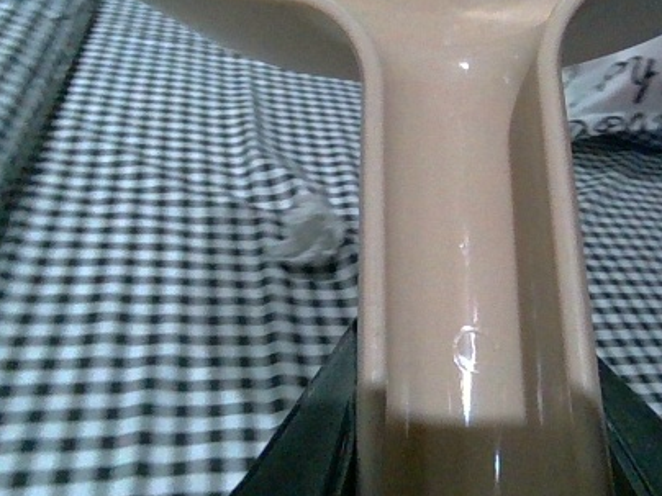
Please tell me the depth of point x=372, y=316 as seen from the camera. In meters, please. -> Roughly 0.082 m from the viewpoint.
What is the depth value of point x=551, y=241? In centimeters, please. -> Depth: 8.4 cm.
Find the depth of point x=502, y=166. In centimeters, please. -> Roughly 10.5 cm from the viewpoint.
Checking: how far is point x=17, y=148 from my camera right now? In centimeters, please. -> 56.5 cm or so.
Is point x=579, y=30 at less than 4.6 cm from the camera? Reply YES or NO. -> NO
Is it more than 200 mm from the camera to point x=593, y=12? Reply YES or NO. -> NO
